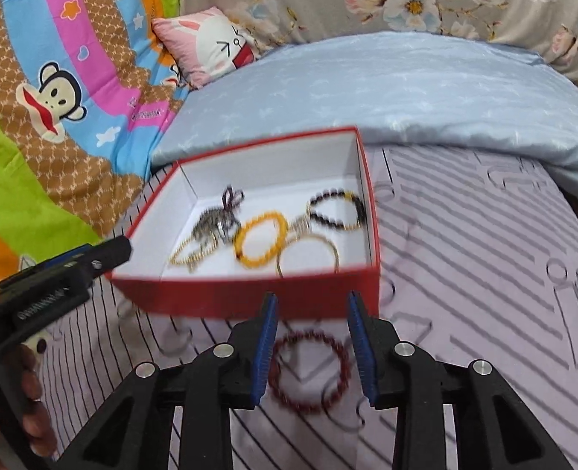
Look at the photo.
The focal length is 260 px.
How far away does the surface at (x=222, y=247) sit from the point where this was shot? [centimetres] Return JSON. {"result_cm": 27.3}
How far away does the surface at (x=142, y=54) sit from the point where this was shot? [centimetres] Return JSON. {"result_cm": 60.2}
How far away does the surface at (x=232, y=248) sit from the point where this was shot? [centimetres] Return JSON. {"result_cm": 26.7}
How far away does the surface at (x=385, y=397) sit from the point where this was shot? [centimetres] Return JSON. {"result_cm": 5.9}
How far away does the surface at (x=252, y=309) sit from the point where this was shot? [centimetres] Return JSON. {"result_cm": 18.7}
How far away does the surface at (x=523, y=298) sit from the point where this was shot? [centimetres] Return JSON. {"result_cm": 14.4}
